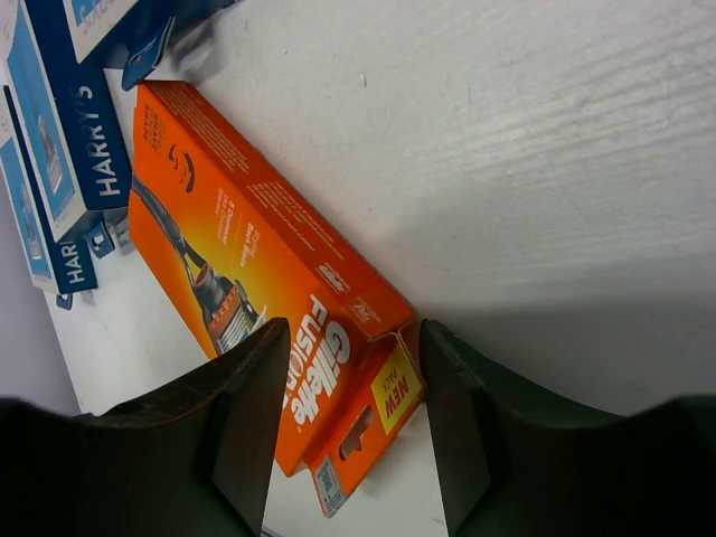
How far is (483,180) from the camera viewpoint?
0.125m

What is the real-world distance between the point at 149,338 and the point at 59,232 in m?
0.108

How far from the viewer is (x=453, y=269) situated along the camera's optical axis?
0.139 m

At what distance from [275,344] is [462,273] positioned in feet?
0.199

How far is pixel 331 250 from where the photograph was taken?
16.3 centimetres

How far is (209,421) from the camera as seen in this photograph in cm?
7.4

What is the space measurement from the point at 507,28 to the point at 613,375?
9.3cm

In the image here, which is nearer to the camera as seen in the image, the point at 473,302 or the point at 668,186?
the point at 668,186

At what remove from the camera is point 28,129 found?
347 millimetres

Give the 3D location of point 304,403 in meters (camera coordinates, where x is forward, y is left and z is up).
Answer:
(0.174, 0.020, -0.054)

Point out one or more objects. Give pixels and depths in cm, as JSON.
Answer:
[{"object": "slanted orange pack", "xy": [258, 291], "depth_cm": 17.9}]

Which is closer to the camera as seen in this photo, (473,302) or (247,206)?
(473,302)

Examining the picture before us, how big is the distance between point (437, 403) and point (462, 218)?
0.178 ft

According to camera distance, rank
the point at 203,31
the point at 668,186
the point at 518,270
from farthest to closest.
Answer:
1. the point at 203,31
2. the point at 518,270
3. the point at 668,186

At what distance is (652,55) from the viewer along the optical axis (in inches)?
3.62

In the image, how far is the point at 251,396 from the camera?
0.100 meters

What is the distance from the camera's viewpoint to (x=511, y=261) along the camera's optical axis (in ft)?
0.411

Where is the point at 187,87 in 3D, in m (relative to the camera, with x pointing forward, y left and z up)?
(0.217, 0.083, 0.089)
